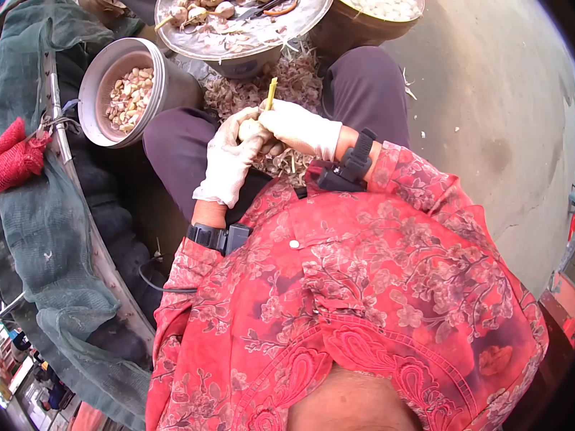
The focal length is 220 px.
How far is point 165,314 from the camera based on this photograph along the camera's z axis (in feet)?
0.820

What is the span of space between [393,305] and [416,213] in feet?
0.323

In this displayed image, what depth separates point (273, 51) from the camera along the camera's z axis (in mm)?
528

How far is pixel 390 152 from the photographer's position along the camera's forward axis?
250mm

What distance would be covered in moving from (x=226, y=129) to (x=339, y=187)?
0.597 ft

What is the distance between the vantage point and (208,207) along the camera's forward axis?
0.986 feet

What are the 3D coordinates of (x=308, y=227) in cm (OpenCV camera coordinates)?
(2.4, 1.4, 25.1)

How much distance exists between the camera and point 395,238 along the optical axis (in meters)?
0.211

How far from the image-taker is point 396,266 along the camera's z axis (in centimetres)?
19.0

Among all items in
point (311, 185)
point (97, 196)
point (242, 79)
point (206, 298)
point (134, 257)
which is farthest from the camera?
point (242, 79)

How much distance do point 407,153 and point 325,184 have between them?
0.414 feet

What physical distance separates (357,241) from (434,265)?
0.287ft

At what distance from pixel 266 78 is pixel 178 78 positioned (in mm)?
280

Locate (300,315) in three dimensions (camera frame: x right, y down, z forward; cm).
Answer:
(1.3, 8.9, 18.1)

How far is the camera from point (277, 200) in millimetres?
357

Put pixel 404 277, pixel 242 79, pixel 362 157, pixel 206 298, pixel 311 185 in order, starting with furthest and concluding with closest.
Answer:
pixel 242 79
pixel 311 185
pixel 362 157
pixel 206 298
pixel 404 277

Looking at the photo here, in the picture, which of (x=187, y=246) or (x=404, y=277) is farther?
(x=187, y=246)

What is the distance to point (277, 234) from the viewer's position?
262 mm

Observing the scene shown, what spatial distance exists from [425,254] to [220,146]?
280 mm

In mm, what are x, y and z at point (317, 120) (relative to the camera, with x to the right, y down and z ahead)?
(40, -121, 265)

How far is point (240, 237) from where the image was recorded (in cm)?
31.6

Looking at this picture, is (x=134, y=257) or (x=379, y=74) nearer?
(x=379, y=74)

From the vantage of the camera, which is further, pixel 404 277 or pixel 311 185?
pixel 311 185
